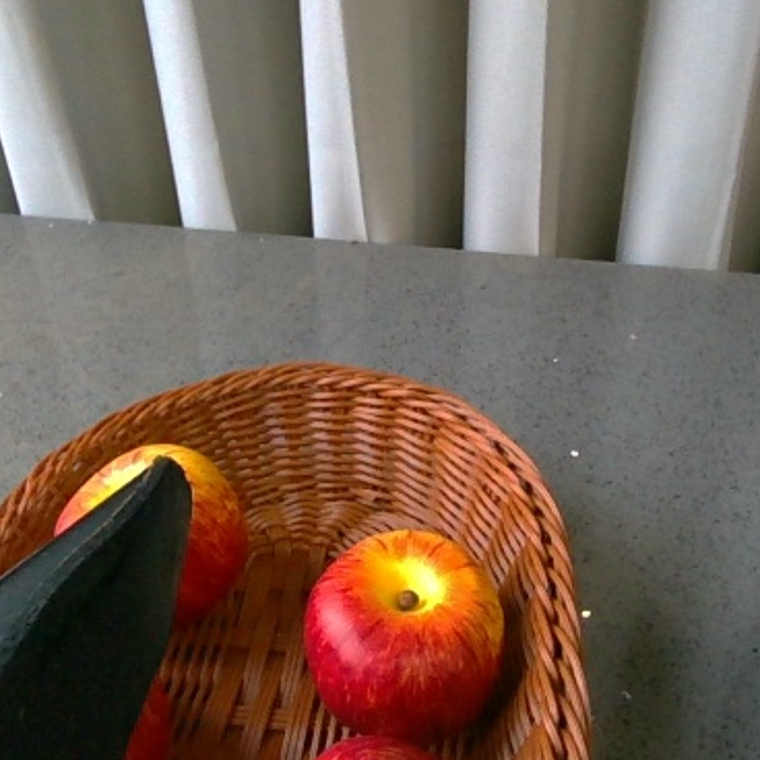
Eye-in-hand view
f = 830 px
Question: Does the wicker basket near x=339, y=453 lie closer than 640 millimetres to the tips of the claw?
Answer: Yes.

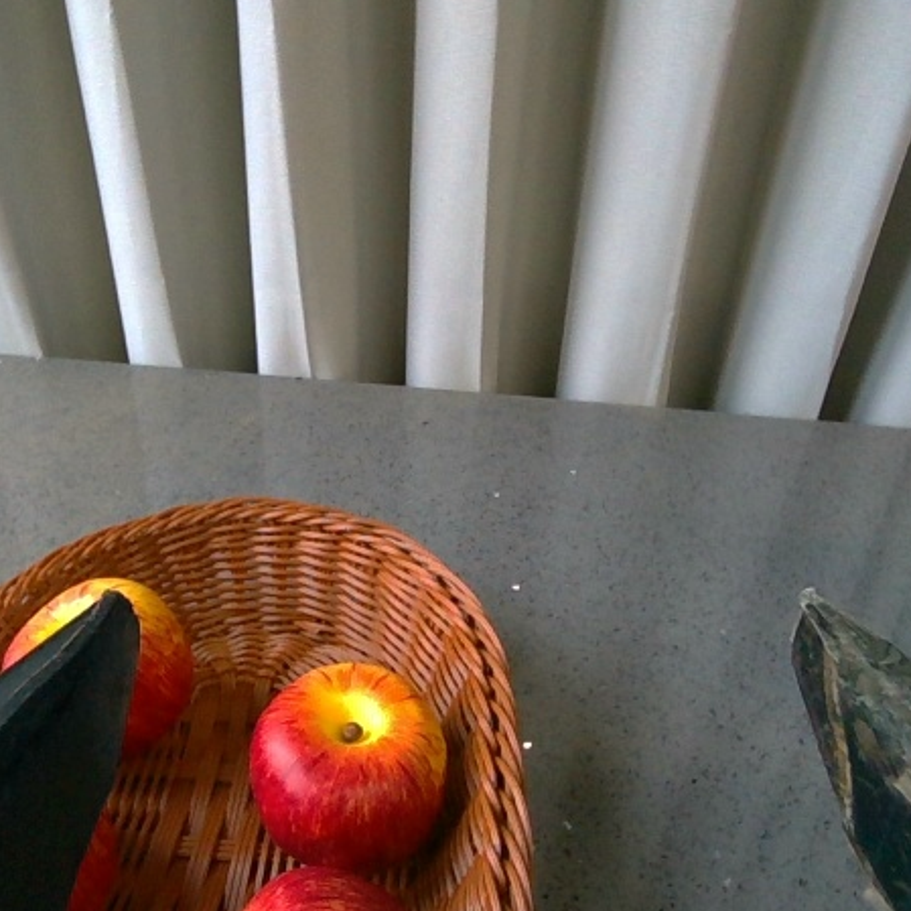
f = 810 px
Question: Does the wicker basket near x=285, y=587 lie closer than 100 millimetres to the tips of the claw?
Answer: No.

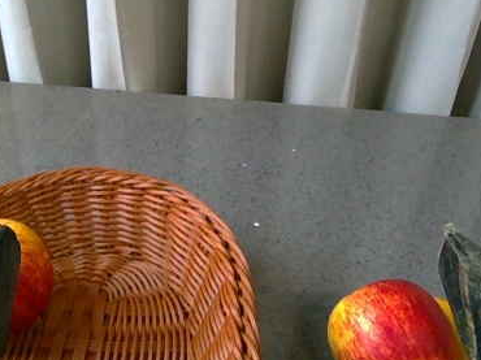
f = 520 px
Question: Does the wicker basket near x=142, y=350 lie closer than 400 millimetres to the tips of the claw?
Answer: Yes.

